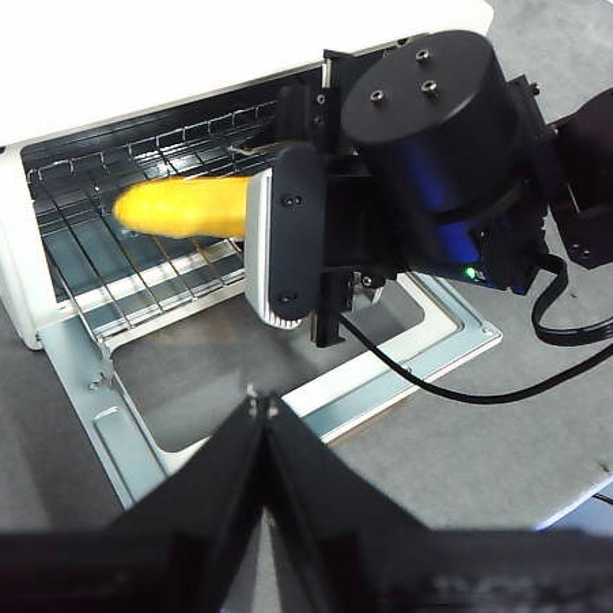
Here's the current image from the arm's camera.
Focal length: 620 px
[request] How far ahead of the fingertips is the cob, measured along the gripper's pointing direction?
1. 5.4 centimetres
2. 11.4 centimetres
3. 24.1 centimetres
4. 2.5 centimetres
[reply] 3
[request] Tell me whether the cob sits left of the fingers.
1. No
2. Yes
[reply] 2
